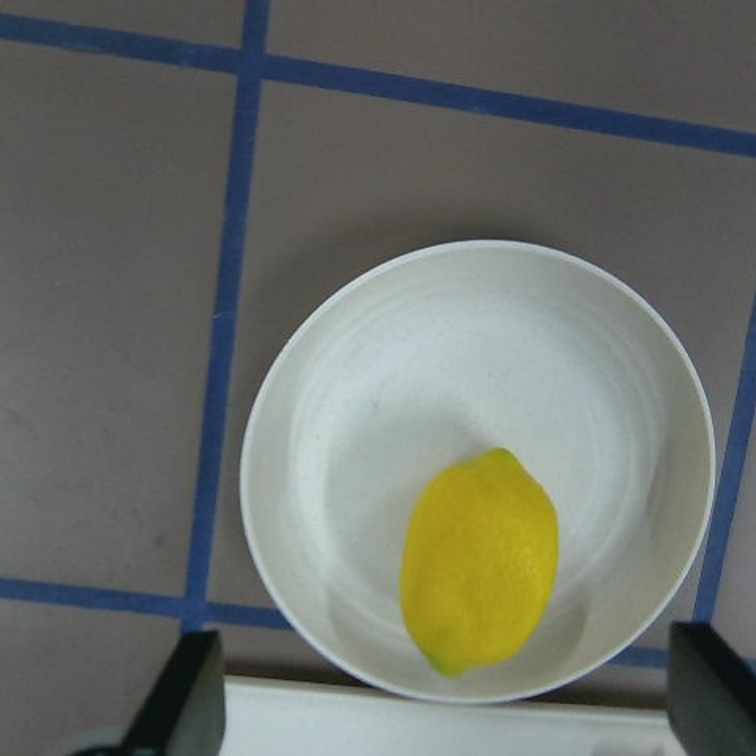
> How wide should I open the fingers to get around the lemon?
61 millimeters
> Ignore everything else; how wide is the bowl?
196 millimeters
